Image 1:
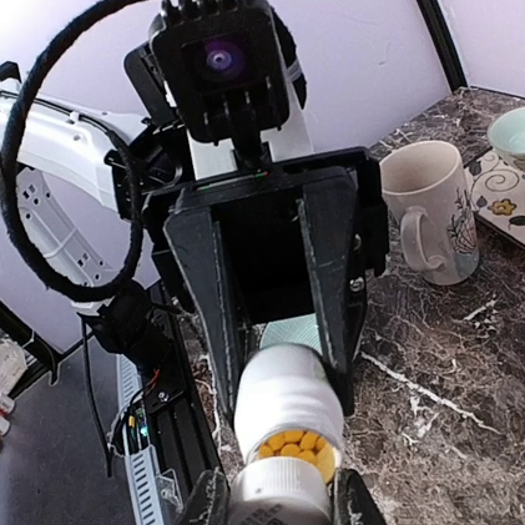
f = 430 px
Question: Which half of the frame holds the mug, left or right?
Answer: right

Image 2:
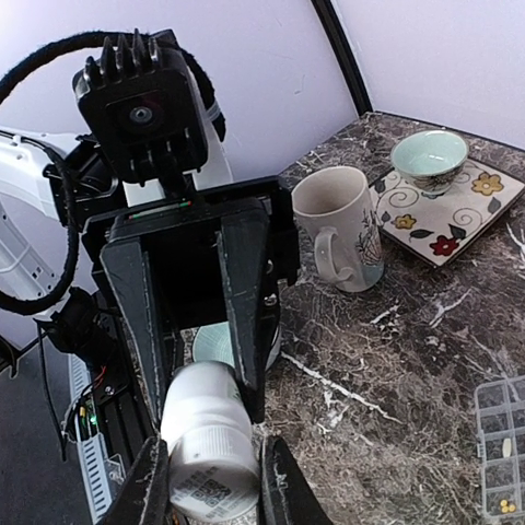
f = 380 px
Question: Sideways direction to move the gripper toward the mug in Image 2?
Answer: right

